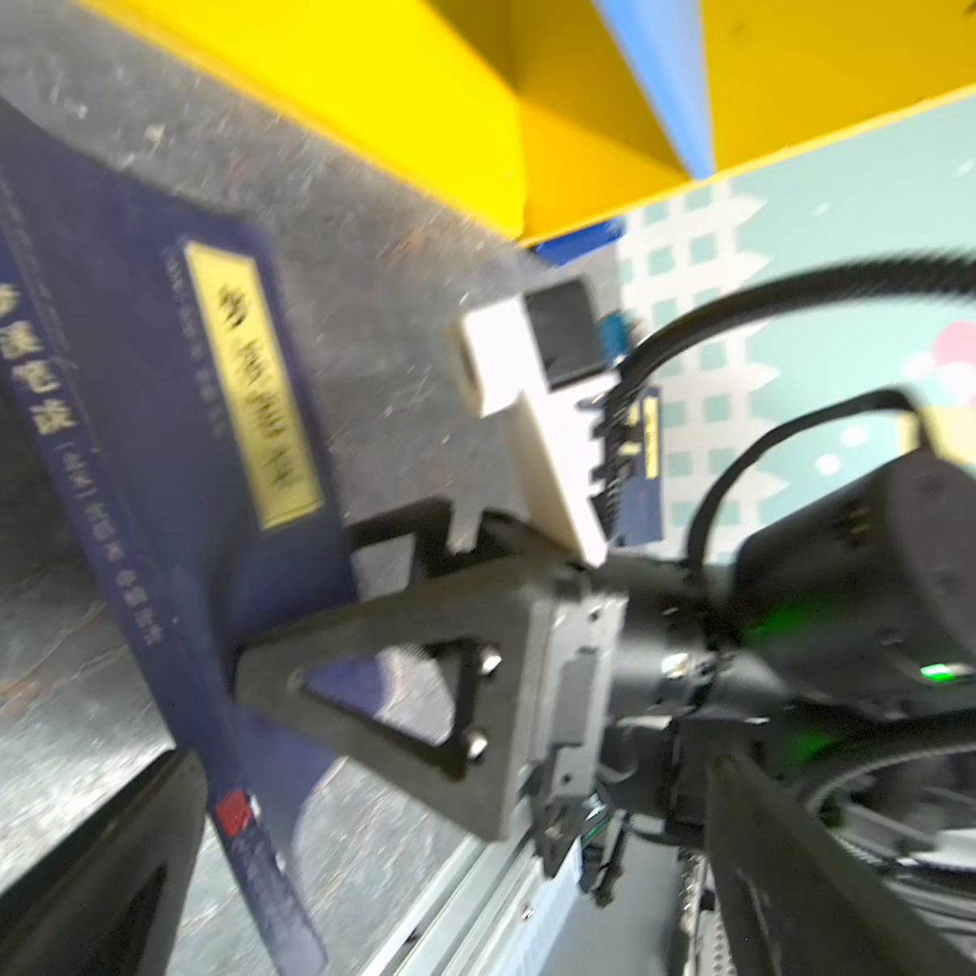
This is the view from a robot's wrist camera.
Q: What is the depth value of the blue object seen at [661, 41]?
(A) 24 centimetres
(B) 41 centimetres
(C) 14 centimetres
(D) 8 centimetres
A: (A) 24 centimetres
